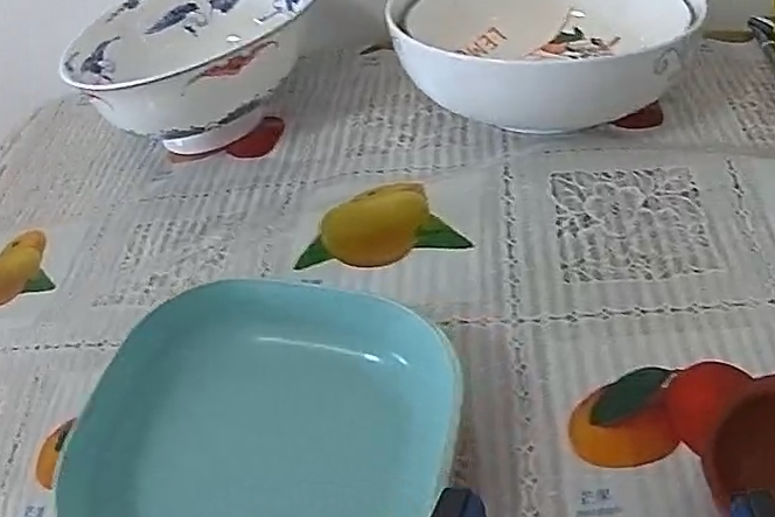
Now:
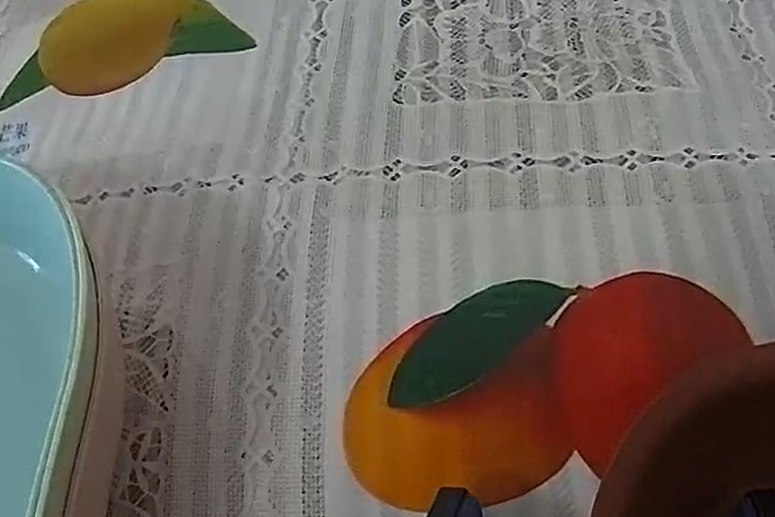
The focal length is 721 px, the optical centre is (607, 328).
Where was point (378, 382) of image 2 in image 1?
[584, 414]
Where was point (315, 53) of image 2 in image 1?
[511, 252]
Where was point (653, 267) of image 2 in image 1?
[711, 358]
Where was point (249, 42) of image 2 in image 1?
[468, 243]
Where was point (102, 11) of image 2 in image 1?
[359, 214]
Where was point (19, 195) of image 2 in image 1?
[386, 315]
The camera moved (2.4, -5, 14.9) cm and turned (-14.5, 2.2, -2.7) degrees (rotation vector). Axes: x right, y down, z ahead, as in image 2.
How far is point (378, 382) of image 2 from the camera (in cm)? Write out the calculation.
In image 1: (584, 414)
Lens distortion: too large to triangulate
Depth ≈ 13.5 cm
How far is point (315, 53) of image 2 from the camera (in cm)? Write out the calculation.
In image 1: (511, 252)
Lens distortion: too large to triangulate
Depth ≈ 17.5 cm
